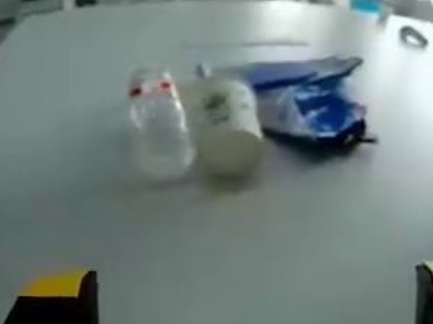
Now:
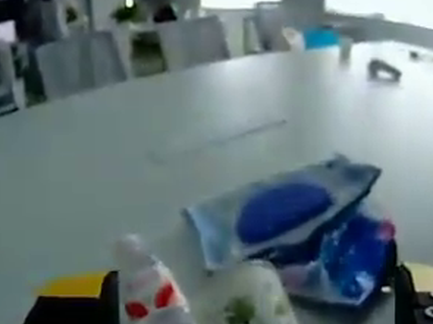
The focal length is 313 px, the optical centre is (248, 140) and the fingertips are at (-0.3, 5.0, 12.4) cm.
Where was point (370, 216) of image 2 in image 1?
[348, 98]
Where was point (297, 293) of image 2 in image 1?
[267, 126]
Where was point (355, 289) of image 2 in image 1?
[317, 130]
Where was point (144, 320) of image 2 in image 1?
[141, 97]
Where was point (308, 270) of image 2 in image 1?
[280, 103]
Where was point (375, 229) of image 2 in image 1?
[349, 107]
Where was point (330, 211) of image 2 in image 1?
[312, 78]
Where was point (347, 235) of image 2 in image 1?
[322, 99]
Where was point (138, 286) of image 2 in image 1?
[144, 80]
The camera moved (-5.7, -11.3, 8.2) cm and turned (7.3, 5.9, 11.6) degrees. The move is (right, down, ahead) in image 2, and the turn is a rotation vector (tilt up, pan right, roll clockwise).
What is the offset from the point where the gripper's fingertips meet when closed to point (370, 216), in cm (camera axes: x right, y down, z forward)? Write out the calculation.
Same point in image 1: (348, 98)
Lens distortion: too large to triangulate
Estimated depth ≈ 33.5 cm
Right of the camera ≈ 14.1 cm
Down from the camera ≈ 8.8 cm
From the fingertips = (right, down, depth) - fingertips = (14.1, 8.8, 33.5) - (-0.3, 5.0, 12.4) = (14.4, 3.8, 21.1) cm
Is that point where the fingertips would close? no
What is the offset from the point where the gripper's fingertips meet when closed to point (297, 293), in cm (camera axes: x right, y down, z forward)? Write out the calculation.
Same point in image 1: (267, 126)
Lens distortion: too large to triangulate
Estimated depth ≈ 25.9 cm
Right of the camera ≈ 4.4 cm
Down from the camera ≈ 14.1 cm
From the fingertips = (right, down, depth) - fingertips = (4.4, 14.1, 25.9) - (-0.3, 5.0, 12.4) = (4.7, 9.1, 13.5) cm
Is that point where the fingertips would close? no
